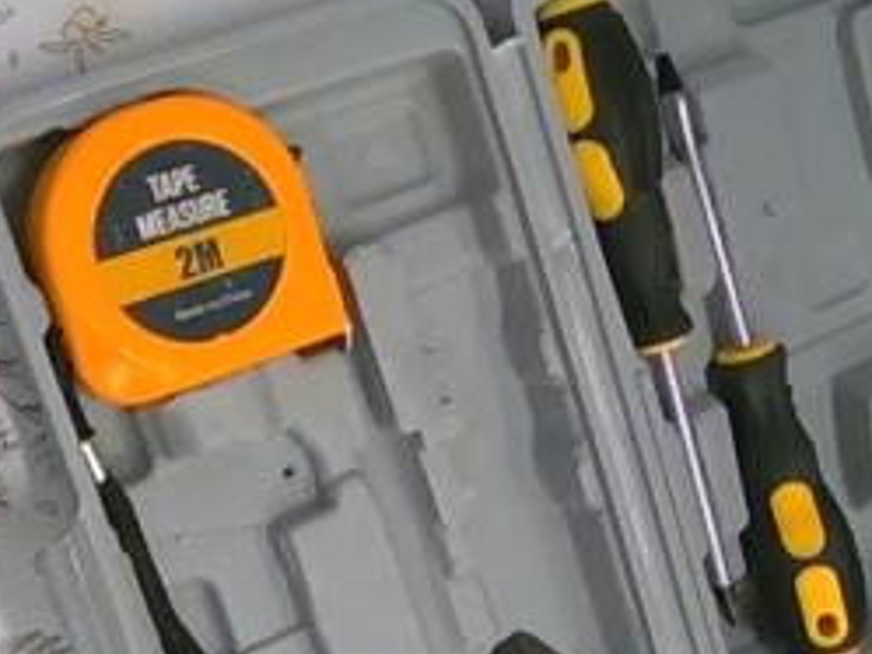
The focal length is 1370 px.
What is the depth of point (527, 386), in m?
0.33
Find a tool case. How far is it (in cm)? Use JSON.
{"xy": [390, 501], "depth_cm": 30.8}
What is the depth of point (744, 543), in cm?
34.2
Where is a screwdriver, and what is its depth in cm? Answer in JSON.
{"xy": [803, 564], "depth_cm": 33.3}
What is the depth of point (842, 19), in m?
0.34
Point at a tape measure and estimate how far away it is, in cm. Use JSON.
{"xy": [180, 260], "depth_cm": 27.4}
